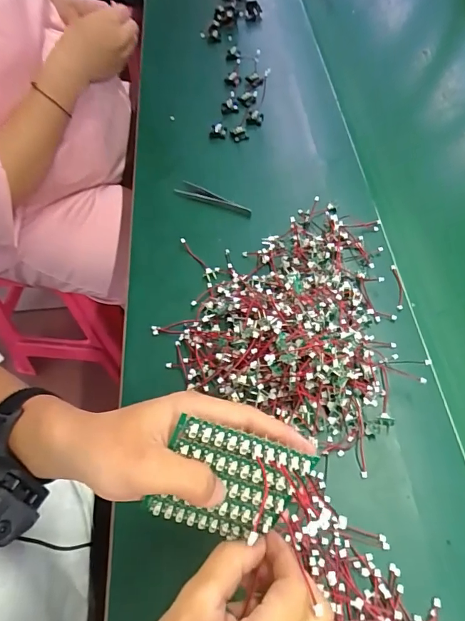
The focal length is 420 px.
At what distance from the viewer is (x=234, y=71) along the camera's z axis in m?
0.667

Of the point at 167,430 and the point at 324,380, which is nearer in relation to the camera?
the point at 167,430

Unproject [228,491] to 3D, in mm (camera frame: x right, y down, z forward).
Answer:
(-2, 108, 255)

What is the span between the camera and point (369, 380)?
0.389 m

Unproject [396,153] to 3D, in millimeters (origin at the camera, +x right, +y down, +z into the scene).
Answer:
(560, -533, 1447)

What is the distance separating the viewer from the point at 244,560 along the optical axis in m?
0.242

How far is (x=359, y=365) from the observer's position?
39.0 centimetres

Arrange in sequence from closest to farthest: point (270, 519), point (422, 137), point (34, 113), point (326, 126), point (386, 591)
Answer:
point (270, 519), point (386, 591), point (34, 113), point (326, 126), point (422, 137)

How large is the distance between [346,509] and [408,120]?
52.12 inches

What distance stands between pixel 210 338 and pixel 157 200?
228 millimetres

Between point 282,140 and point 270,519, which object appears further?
point 282,140

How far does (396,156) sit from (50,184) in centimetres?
119.2

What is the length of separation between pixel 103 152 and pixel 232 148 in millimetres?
229

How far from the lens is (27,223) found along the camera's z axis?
705 millimetres

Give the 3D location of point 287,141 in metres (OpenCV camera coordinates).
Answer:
(0.078, -0.238, 0.598)

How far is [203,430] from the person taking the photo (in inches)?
9.21

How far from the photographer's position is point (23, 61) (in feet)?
1.802

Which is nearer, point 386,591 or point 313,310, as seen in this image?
point 386,591

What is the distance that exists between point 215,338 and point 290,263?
12.4 cm

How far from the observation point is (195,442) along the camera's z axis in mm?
243

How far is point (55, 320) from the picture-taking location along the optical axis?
1.361 m

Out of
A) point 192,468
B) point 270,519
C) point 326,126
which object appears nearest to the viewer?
point 192,468

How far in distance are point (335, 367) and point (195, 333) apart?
5.55 inches
